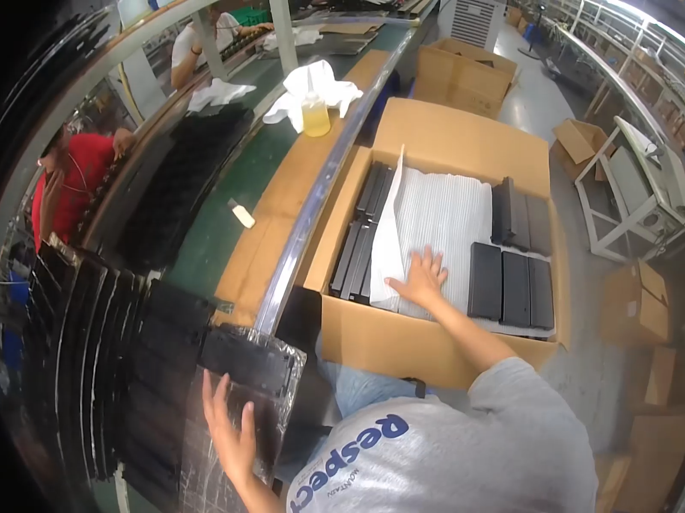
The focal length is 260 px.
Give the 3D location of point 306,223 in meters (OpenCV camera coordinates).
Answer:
(-0.069, -0.063, 0.496)

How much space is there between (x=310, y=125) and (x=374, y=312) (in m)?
0.454

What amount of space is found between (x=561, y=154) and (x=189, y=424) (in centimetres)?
243.8

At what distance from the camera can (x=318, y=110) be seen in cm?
54.4

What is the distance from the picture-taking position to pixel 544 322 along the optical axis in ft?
1.455

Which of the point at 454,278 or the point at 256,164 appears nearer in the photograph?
the point at 454,278

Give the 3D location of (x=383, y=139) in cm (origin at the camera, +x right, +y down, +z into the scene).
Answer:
(10.4, -31.7, 65.6)

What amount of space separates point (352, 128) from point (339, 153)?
0.097 m

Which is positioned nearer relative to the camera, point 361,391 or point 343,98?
point 361,391

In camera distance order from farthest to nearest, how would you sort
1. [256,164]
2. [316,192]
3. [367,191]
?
[367,191]
[256,164]
[316,192]

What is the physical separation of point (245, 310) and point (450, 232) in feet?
1.524

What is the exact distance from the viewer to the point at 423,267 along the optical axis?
1.616ft

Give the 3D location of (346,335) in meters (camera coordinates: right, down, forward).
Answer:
(0.006, 0.166, 0.539)

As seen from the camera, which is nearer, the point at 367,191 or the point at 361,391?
the point at 361,391

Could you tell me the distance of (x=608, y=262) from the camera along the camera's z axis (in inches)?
39.18

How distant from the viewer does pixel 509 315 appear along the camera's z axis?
457 millimetres

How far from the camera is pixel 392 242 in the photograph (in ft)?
1.770

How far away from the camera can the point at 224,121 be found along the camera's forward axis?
61.4 cm

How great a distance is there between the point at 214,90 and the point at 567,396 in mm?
2209

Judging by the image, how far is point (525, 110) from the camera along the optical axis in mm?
1753

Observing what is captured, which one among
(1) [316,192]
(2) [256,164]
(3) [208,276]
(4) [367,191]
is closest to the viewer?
(3) [208,276]

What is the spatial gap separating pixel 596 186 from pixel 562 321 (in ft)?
5.868

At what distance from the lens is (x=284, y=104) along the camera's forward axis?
1.984 feet
